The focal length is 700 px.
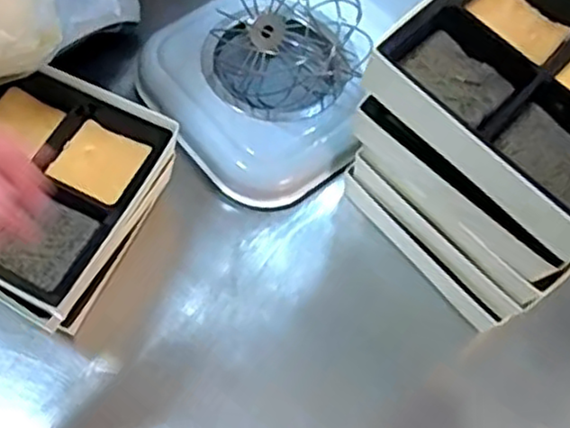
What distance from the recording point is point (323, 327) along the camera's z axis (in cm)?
60.8

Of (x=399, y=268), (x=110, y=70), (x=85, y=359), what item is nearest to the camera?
(x=85, y=359)

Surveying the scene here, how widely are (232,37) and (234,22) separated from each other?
0.018 m

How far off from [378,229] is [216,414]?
0.222m

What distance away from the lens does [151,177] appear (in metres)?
0.533

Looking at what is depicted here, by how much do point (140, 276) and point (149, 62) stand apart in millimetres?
204

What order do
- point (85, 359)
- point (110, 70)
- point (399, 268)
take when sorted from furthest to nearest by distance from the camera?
1. point (110, 70)
2. point (399, 268)
3. point (85, 359)

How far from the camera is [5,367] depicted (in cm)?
55.3

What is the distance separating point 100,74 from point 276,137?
20.9cm

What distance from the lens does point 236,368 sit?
586 mm

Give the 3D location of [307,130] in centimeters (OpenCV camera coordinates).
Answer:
(1.8, -7.8, 64.6)

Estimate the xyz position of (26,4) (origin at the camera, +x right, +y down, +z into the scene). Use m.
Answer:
(-0.184, -0.148, 0.462)

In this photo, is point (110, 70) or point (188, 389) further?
point (110, 70)

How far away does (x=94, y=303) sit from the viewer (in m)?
0.589

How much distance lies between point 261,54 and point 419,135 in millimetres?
197

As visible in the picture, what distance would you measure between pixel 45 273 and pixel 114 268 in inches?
4.51

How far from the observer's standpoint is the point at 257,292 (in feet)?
2.024

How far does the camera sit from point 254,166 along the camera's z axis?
0.646 meters

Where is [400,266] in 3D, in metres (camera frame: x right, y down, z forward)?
(0.097, 0.044, 0.645)

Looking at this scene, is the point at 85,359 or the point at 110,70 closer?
the point at 85,359

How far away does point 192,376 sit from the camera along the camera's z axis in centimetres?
57.9

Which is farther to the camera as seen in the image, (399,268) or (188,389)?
(399,268)

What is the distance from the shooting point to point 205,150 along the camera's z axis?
2.114 feet
